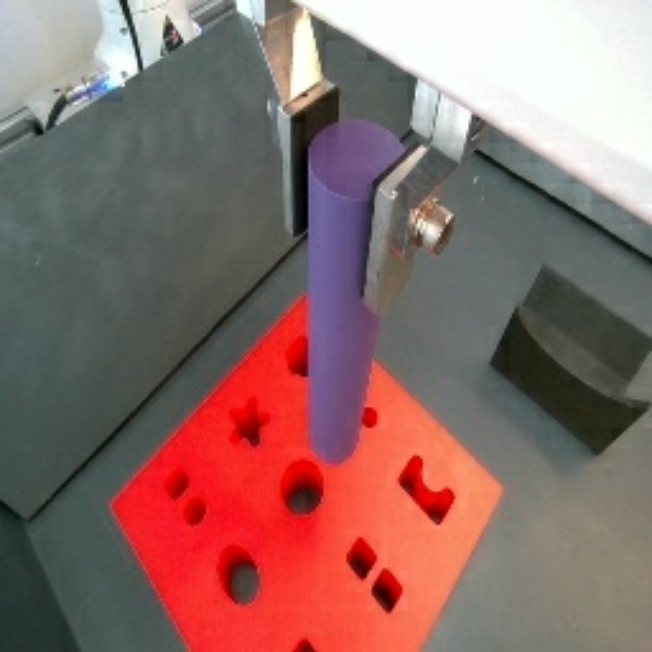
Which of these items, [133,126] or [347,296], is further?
[133,126]

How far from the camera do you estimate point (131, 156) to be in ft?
1.294

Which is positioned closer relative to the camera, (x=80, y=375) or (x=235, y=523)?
(x=235, y=523)

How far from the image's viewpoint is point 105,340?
15.41 inches

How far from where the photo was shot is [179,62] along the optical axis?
0.418m

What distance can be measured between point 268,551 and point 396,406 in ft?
0.465

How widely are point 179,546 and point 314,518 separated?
0.106 metres

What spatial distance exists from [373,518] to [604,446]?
237mm

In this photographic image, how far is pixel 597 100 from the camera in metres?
0.062

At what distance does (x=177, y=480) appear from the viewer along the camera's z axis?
13.45 inches

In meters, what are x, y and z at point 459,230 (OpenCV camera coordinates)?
(0.185, -0.097, 0.520)

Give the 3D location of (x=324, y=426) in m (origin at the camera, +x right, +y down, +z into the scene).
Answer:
(0.004, 0.041, 0.222)

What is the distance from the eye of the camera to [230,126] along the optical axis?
44.9 centimetres

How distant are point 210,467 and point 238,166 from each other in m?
0.257

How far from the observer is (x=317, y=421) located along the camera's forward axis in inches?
8.84

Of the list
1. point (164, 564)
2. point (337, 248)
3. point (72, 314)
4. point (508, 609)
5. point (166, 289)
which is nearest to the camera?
point (337, 248)

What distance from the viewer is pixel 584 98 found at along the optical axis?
2.46 inches

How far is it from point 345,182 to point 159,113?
1.161ft

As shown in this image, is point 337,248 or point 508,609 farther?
point 508,609

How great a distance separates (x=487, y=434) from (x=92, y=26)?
2.619 ft

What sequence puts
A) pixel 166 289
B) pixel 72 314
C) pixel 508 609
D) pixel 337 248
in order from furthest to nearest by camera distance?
pixel 166 289, pixel 72 314, pixel 508 609, pixel 337 248

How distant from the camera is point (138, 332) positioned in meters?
0.409

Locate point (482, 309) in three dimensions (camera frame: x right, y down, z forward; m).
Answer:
(0.192, -0.017, 0.465)
